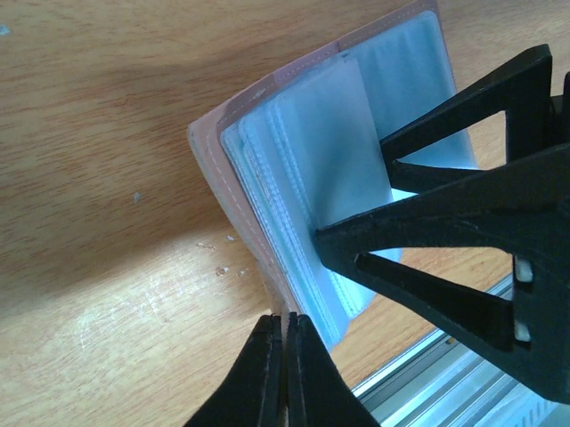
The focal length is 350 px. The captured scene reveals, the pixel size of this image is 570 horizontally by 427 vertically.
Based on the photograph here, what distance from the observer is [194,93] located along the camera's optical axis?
128mm

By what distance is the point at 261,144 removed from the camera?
0.349 feet

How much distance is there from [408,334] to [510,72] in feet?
0.501

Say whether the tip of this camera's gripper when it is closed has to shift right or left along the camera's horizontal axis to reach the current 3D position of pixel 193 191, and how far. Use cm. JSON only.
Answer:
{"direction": "left", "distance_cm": 3.5}

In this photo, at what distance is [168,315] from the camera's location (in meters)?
0.138

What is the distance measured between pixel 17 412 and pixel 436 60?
225mm

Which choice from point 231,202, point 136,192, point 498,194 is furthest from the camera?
point 136,192

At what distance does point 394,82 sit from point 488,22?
3.45 inches

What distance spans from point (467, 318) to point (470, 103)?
79 millimetres

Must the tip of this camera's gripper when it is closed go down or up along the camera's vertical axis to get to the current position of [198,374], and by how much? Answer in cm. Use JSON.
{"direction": "down", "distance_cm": 3.7}

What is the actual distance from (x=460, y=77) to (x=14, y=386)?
0.801 ft

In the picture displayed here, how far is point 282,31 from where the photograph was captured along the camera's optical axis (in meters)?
0.140

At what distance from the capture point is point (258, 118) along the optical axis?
0.347 ft

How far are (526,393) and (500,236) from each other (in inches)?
11.95

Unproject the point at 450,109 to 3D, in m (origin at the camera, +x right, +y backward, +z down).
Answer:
(0.065, -0.134, -0.039)

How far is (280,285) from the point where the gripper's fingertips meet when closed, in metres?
0.023

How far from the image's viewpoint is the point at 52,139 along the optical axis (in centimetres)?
11.0

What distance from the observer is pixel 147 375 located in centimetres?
13.9

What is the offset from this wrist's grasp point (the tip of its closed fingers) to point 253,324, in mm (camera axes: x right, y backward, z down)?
(-14, -62, 18)

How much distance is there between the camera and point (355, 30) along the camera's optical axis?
15.5 cm

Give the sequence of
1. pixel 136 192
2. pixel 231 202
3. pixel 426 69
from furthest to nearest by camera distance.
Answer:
1. pixel 426 69
2. pixel 136 192
3. pixel 231 202

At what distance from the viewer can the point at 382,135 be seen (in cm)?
16.2

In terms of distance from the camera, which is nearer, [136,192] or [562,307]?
[562,307]

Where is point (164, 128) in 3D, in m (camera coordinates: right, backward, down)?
(-0.043, -0.125, -0.030)

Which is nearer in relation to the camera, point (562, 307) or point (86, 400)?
point (562, 307)

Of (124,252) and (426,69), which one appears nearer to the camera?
(124,252)

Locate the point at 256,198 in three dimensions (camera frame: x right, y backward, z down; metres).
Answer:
(-0.008, -0.107, -0.004)
